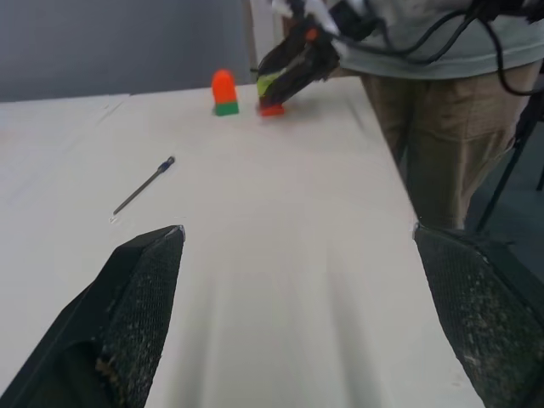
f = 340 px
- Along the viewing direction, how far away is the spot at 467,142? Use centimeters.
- Around 63.1 centimeters.
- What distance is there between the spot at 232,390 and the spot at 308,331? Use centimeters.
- I get 5.3 centimeters.
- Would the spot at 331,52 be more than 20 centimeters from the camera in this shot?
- yes
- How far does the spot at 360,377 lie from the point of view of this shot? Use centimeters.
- It's about 17.3 centimeters away.
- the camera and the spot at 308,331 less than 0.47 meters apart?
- yes
